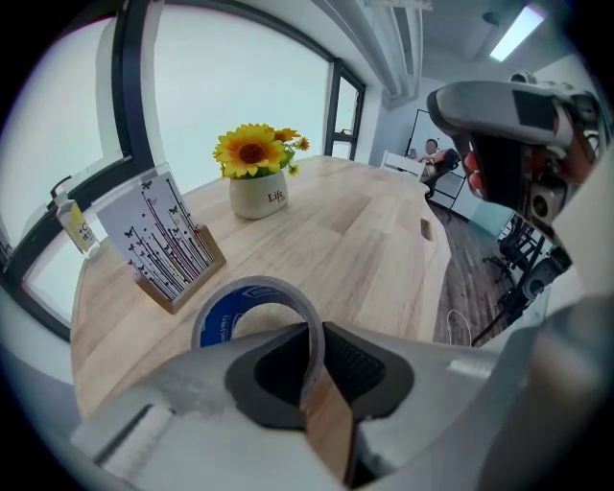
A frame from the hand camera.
Depth of point (438,200) from the viewer?
about 2311 millimeters
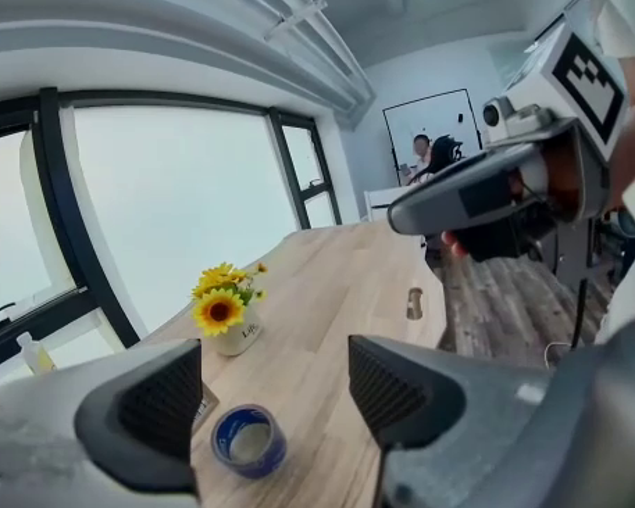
Depth of point (174,83) from the viewer?
about 711 millimeters
